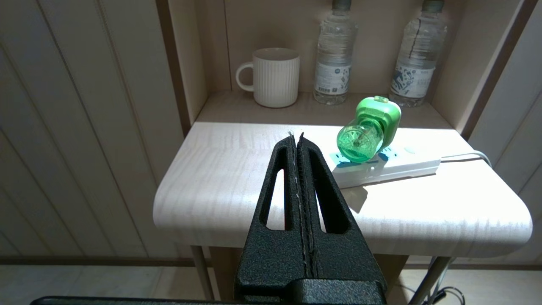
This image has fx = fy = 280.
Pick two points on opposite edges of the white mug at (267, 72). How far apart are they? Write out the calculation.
Actual span ≈ 11.5 cm
Edges: (266, 106), (268, 48)
Span in the image = √((268 - 266)² + (106 - 48)²) = 58 px
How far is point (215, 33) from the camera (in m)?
0.540
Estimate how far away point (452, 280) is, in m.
0.998
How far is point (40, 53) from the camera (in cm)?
62.0
